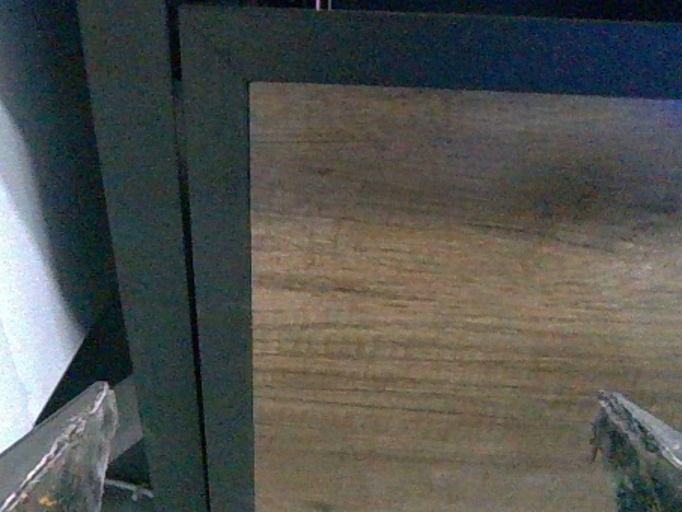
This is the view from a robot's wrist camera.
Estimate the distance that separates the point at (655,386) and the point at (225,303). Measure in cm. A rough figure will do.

23

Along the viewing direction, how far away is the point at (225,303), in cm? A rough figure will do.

29

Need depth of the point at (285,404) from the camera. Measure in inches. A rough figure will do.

13

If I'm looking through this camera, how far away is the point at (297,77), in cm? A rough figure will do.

23

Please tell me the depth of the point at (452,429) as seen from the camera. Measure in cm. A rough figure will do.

35

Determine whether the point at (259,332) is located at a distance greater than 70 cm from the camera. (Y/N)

N

